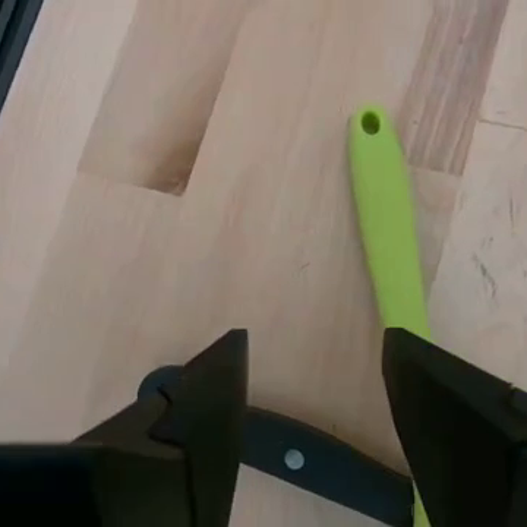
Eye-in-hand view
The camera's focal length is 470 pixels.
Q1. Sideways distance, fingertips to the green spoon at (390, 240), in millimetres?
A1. right by 26

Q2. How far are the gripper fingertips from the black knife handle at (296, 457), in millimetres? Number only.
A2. 47

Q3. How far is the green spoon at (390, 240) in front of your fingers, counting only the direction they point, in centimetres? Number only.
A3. 4.0

